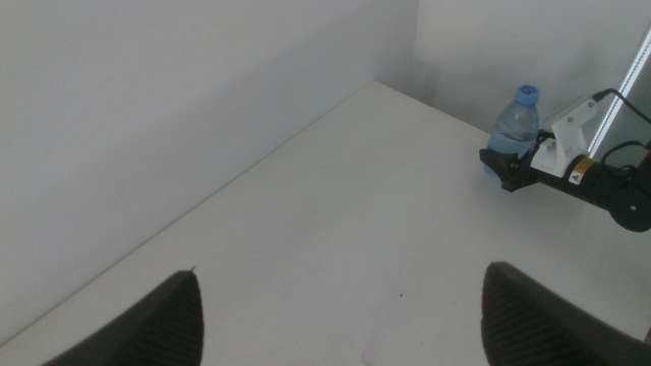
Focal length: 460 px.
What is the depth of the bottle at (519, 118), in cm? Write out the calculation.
Physical size ≈ 10.0 cm
Opposite edges: (508, 152), (530, 86)
Size in pixels = √((530 − 508)² + (152 − 86)²) = 70 px
Depth = focal length × physical size ÷ size in pixels = 460 × 10.0 ÷ 70 = 65.7 cm
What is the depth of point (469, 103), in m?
1.013
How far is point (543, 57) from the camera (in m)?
0.832
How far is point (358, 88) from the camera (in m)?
0.935
